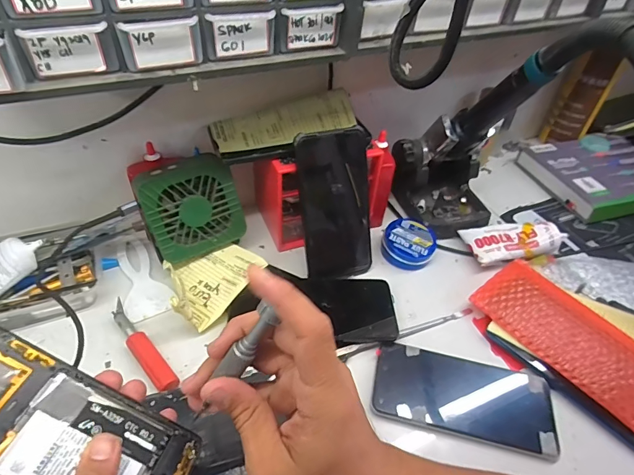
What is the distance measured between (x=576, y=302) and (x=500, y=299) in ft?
0.28

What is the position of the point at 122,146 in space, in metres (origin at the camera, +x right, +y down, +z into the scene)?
(-0.205, -0.096, 0.430)

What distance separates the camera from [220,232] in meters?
0.45

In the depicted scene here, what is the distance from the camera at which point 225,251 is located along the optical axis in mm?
460

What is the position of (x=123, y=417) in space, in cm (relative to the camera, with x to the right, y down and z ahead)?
(-12.6, 11.7, 26.6)

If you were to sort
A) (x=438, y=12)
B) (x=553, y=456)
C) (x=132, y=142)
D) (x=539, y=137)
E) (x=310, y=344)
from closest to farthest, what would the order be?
(x=310, y=344) → (x=553, y=456) → (x=438, y=12) → (x=132, y=142) → (x=539, y=137)

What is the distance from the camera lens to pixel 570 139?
2.286 feet

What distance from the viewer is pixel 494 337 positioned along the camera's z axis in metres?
0.42

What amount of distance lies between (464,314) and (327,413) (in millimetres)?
286

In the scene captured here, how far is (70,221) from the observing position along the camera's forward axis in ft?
1.47

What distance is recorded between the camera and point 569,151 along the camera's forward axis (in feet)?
2.19

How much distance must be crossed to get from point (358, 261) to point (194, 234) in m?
0.18

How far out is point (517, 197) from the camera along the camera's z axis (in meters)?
0.67

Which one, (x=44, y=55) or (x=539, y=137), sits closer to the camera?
(x=44, y=55)

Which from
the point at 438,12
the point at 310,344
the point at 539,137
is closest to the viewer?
the point at 310,344

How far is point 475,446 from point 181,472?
234mm

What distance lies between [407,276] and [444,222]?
3.68 inches

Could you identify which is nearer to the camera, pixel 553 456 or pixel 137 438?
pixel 137 438

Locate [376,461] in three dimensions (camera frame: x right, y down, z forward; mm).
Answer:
(35, 133, 242)

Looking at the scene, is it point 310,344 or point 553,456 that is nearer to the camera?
point 310,344

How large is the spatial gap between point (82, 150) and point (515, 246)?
1.602ft

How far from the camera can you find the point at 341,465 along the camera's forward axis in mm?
226

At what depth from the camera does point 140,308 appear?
1.378 feet
